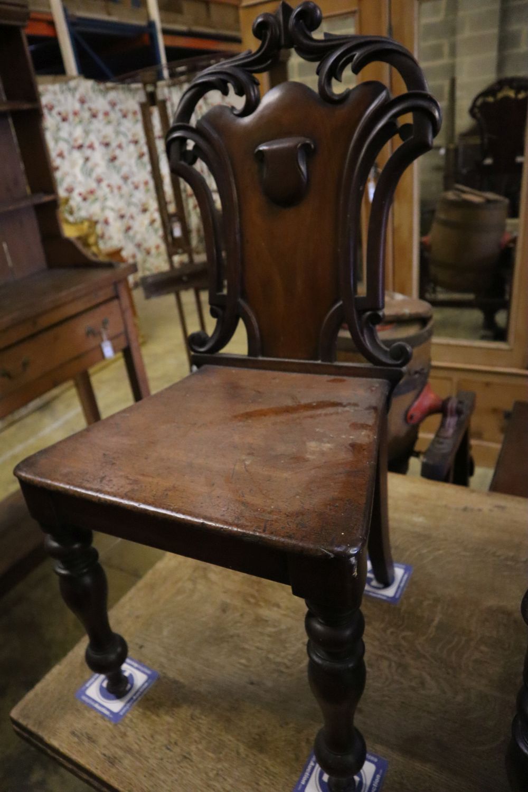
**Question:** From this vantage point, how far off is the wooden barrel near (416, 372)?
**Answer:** 157 centimeters.

